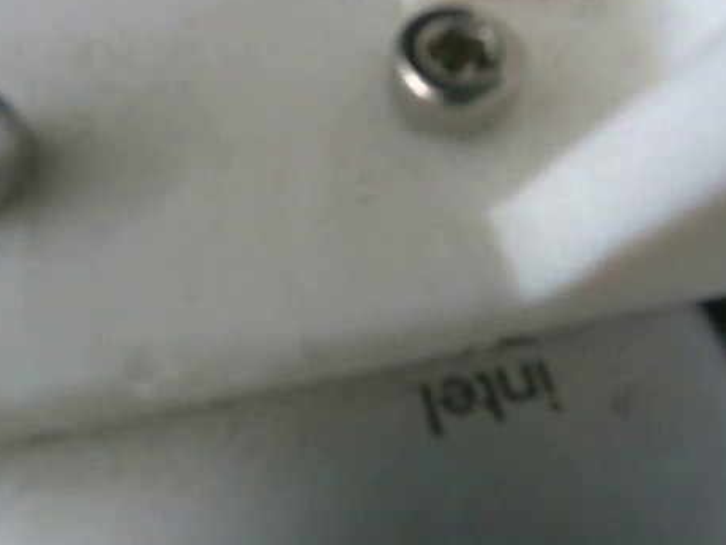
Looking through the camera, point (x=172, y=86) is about 2.3 cm away.
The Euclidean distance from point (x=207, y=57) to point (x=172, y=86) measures 0.2 cm.
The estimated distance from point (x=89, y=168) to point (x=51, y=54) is 0.5 cm.
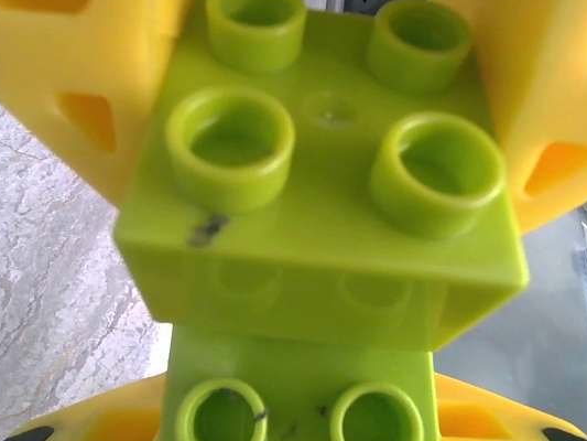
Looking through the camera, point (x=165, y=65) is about 4.0 cm away.
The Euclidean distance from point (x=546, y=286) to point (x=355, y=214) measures 55.1 cm.
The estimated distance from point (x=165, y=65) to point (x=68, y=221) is 17.5 cm.
